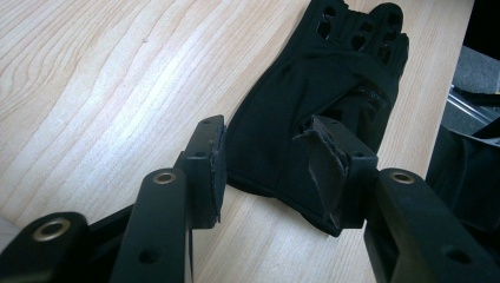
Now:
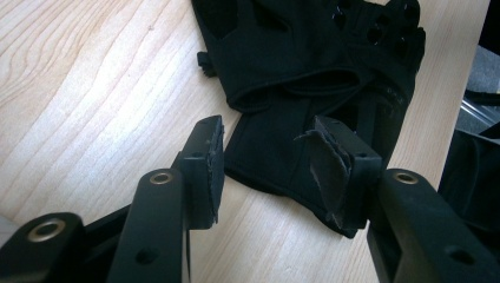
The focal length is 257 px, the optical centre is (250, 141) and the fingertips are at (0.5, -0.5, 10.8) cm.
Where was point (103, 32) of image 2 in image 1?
[99, 46]
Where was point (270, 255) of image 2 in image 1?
[259, 254]
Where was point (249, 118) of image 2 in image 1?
[238, 123]
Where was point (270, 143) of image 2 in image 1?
[257, 146]
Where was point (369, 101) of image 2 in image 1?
[353, 105]
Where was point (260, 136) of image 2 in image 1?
[247, 140]
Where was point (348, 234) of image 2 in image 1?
[334, 233]
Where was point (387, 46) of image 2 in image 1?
[370, 52]
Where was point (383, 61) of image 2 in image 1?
[367, 67]
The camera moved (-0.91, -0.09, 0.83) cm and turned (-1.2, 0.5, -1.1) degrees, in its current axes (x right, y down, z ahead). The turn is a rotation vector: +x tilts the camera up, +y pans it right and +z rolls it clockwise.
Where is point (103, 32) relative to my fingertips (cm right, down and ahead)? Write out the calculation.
Match in image 1: (99, 46)
Lens distortion: small
Corrected for the turn = (99, 46) rotated by (1.2, -0.5, 1.1) degrees = (97, 36)
Shift in x = 97 − 103 = -6 px, too small to triangulate
Estimated depth ≈ 17.2 cm
Right of the camera ≈ -10.0 cm
Down from the camera ≈ -7.4 cm
Offset = (right, down, depth) − fingertips = (-10.0, -7.4, 17.2) − (0.5, -0.5, 10.8) = (-10.5, -6.9, 6.4) cm
Would closing now pinch that exact spot? no
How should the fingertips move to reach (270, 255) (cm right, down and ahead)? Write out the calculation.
Match in image 1: (259, 254)
Lens distortion: small, but there's too little parallax to triangulate reliably
Estimated depth ≈ 14.6 cm
Right of the camera = (x − centre x) × depth / focal length = (270 − 250) × 14.6 / 257 = 1.1 cm
Down from the camera = (y − centre y) × depth / focal length = (255 − 141) × 14.6 / 257 = 6.5 cm
Offset = (right, down, depth) − fingertips = (1.1, 6.5, 14.6) − (0.5, -0.5, 10.8) = (0.6, 7.0, 3.8) cm
Would closing now pinch that exact spot? no
